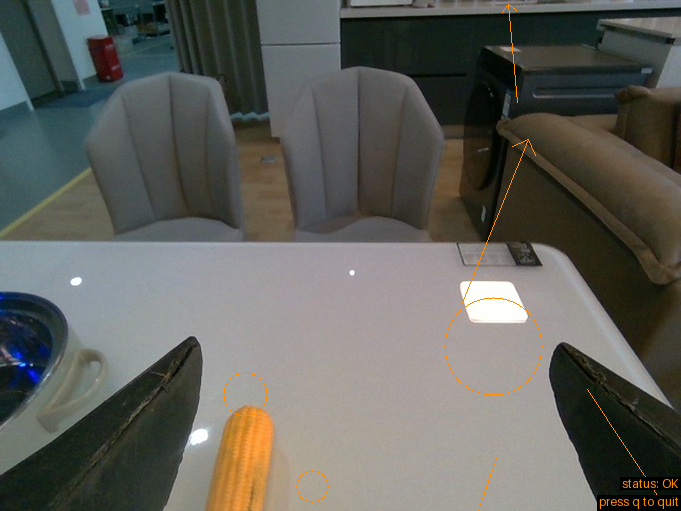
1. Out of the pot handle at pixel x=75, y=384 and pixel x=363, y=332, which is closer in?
The pot handle at pixel x=75, y=384 and pixel x=363, y=332 differ in depth, and the closer of them is the pot handle at pixel x=75, y=384.
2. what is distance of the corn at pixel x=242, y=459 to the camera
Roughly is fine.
The distance between the lens and the corn at pixel x=242, y=459 is 38 centimeters.
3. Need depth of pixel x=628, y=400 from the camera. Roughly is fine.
The camera sees pixel x=628, y=400 at a depth of 8 centimeters.
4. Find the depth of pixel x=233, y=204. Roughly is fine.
Pixel x=233, y=204 lies at roughly 135 centimeters from the camera.
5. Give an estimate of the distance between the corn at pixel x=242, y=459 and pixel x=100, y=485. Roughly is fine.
The vector from the corn at pixel x=242, y=459 to pixel x=100, y=485 has a length of 35 centimeters.
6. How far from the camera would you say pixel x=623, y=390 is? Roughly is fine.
Measured from the camera, pixel x=623, y=390 is 8 centimeters away.
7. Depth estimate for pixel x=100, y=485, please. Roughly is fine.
The range from the camera to pixel x=100, y=485 is 6 centimeters.
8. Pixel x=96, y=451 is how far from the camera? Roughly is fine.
The z-distance from the camera to pixel x=96, y=451 is 6 centimeters.
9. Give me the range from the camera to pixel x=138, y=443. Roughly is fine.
Pixel x=138, y=443 has a depth from the camera of 7 centimeters.
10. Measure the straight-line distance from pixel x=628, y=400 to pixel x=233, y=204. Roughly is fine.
The Euclidean distance from pixel x=628, y=400 to pixel x=233, y=204 measures 134 centimeters.
